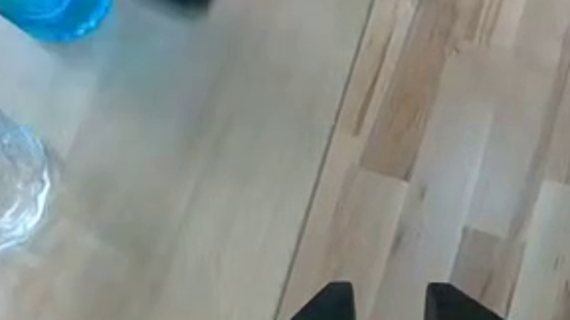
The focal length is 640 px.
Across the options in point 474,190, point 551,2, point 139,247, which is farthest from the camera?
point 551,2

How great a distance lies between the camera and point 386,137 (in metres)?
0.458

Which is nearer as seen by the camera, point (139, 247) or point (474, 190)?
point (139, 247)

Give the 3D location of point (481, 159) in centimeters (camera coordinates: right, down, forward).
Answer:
(14.0, -0.1, 44.5)

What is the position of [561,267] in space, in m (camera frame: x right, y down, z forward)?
(0.187, 0.073, 0.416)

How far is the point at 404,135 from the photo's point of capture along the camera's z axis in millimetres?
457

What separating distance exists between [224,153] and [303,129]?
39 millimetres

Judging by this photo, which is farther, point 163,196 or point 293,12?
point 293,12

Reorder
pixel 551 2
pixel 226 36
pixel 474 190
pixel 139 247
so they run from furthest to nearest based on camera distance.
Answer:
1. pixel 551 2
2. pixel 474 190
3. pixel 226 36
4. pixel 139 247

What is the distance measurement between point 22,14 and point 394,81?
10.13 inches

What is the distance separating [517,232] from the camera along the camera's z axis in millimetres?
427

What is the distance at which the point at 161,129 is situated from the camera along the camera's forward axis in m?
0.317

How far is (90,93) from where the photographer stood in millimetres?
327

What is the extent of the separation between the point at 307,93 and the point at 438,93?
0.591ft

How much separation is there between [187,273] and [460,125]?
0.246 m

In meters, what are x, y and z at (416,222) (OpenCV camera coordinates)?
(0.092, 0.043, 0.437)

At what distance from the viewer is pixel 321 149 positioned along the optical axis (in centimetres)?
30.6

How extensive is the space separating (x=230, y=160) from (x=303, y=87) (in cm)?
5.1

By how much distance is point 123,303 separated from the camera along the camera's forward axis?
293 millimetres

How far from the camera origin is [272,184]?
30.3cm

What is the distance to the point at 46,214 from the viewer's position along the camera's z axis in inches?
12.22

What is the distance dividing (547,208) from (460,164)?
0.067m

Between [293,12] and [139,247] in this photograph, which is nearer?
[139,247]
